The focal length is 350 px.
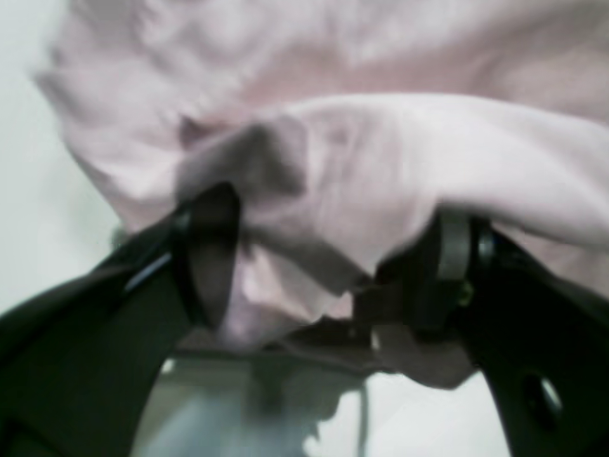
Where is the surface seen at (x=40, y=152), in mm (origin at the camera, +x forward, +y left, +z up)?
(157, 114, 33)

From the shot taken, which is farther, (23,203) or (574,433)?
(23,203)

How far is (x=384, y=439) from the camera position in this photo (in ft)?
0.481

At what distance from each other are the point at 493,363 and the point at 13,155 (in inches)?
7.88

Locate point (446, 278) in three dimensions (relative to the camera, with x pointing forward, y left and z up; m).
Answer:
(0.076, -0.032, -0.011)

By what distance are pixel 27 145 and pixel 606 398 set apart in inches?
8.21

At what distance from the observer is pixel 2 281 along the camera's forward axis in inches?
6.37

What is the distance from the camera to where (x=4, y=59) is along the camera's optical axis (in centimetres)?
15.9

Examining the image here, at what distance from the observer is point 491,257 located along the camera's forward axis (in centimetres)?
7.5

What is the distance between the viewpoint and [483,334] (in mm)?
78

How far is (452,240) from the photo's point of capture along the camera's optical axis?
7.6 centimetres

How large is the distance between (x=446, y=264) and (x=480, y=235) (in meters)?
0.011

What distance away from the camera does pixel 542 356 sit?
2.42 inches

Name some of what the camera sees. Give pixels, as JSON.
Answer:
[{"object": "T-shirt", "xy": [397, 165]}]

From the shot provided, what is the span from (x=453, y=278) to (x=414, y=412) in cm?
9.7

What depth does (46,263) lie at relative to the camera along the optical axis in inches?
6.22
